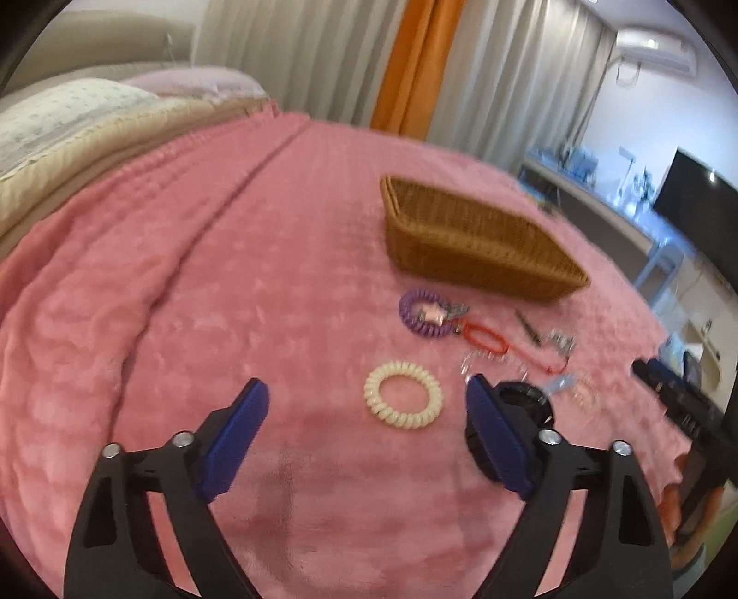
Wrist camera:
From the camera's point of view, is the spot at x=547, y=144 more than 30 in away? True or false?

true

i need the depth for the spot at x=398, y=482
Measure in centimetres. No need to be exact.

about 14 cm

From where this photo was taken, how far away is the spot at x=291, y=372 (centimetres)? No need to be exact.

about 18 cm

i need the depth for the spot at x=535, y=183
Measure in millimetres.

about 1998 mm

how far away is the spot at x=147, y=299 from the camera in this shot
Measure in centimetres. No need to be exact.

about 17 cm

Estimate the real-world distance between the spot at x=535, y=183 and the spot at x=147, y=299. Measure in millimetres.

about 2657 mm

